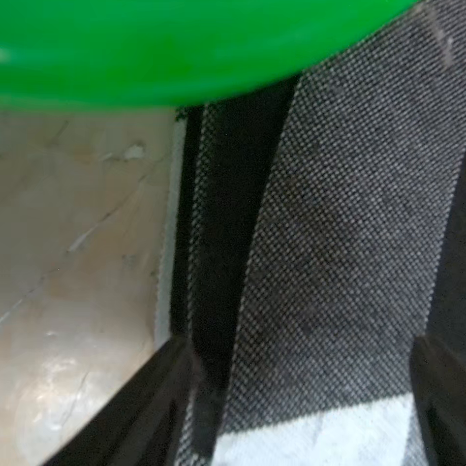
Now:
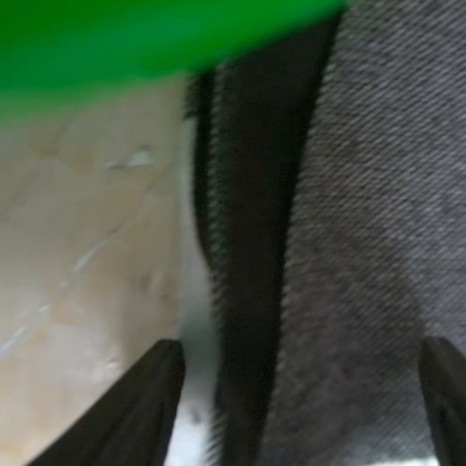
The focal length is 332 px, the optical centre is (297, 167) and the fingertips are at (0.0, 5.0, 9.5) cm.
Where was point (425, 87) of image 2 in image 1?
[371, 104]
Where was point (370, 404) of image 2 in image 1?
[326, 358]
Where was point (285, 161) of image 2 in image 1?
[259, 157]
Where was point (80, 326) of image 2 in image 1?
[73, 299]
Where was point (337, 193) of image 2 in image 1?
[301, 184]
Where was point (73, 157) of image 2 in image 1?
[74, 149]
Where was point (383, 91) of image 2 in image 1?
[338, 106]
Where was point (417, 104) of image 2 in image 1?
[364, 116]
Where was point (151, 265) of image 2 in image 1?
[140, 245]
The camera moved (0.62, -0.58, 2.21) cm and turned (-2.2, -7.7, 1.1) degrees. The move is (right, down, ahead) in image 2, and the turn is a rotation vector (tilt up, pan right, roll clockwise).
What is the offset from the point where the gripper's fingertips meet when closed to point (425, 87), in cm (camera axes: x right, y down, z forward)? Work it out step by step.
Same point in image 1: (371, 104)
Lens distortion: small
Corrected for the turn = (371, 104) rotated by (2.2, 7.7, -1.1) degrees = (419, 86)
Disparity in x = 419 - 425 = -6 px, too small to triangulate
Estimated depth ≈ 9.4 cm
Right of the camera ≈ 3.7 cm
Down from the camera ≈ -2.1 cm
From the fingertips = (right, down, depth) - fingertips = (3.7, -2.1, 9.4) - (0.0, 5.0, 9.5) = (3.7, -7.1, -0.1) cm
Would the fingertips close on that exact spot? no
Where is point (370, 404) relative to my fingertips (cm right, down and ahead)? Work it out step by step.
Same point in image 1: (326, 358)
Lens distortion: small
Corrected for the turn = (326, 358) rotated by (2.2, 7.7, -1.1) degrees = (374, 344)
Disparity in y = 344 - 404 = -60 px
Pixels from centre = 344 - 167 = 177 px
Depth = (focal length * move down - pixels from centre * move ahead) / disparity = (332 * (-0.58) - 177 * 2.21) / (-60) = (-192.56 - 391.17) / (-60) = -583.73 / (-60) = 9.7 cm
Right of the camera ≈ 2.1 cm
Down from the camera ≈ 6.5 cm
From the fingertips = (right, down, depth) - fingertips = (2.1, 6.5, 9.7) - (0.0, 5.0, 9.5) = (2.1, 1.5, 0.2) cm
Would the fingertips close on that exact spot? maybe
